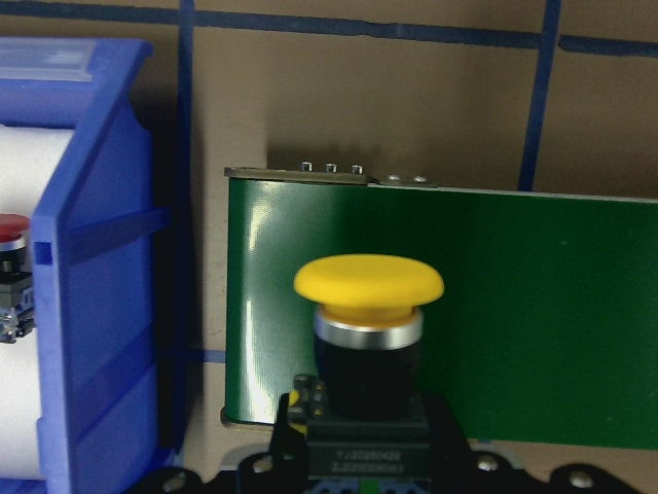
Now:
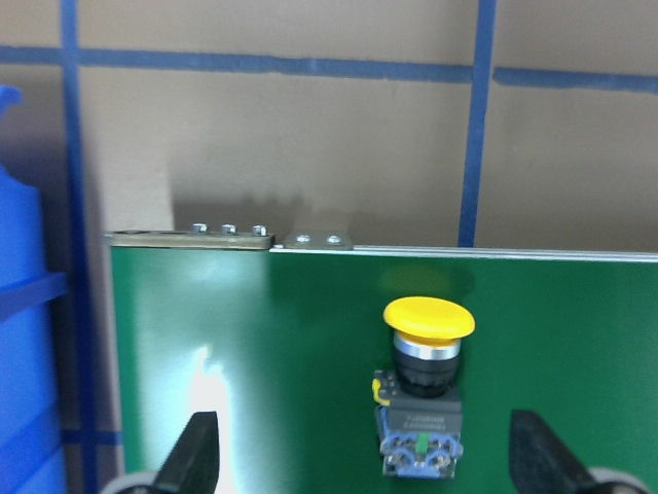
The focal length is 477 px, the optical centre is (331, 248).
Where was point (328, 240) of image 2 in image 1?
[415, 179]
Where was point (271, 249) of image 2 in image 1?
[369, 185]
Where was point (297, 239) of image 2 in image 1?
[389, 177]
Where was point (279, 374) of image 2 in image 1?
hidden
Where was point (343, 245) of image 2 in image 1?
[429, 183]
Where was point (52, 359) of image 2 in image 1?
[157, 283]
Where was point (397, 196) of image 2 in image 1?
[466, 149]
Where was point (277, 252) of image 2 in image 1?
[374, 187]
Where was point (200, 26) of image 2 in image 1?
out of view
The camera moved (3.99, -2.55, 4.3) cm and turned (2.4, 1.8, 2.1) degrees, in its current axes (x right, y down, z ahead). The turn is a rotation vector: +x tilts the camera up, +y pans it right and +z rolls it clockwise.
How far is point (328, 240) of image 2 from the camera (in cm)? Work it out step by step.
Match in image 1: (415, 179)
Lens distortion: small
Without the rotation = (415, 179) rotated by (-2.4, -1.8, -2.1) degrees = (397, 197)
Shift in x = 397 - 328 = 69 px
Pixels from centre = 397 - 331 = 66 px
Depth = (focal length * move right - pixels from centre * move ahead) / shift = (477 * 3.99 - 66 * 4.3) / 69 = (1903.23 - 283.8) / 69 = 1619.43 / 69 = 23.5 cm
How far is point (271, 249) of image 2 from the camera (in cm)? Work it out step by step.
Match in image 1: (369, 185)
Lens distortion: small
Without the rotation = (369, 185) rotated by (-2.4, -1.8, -2.1) degrees = (352, 204)
Shift in x = 352 - 271 = 81 px
Pixels from centre = 352 - 331 = 21 px
Depth = (focal length * move right - pixels from centre * move ahead) / shift = (477 * 3.99 - 21 * 4.3) / 81 = (1903.23 - 90.3) / 81 = 1812.93 / 81 = 22.4 cm
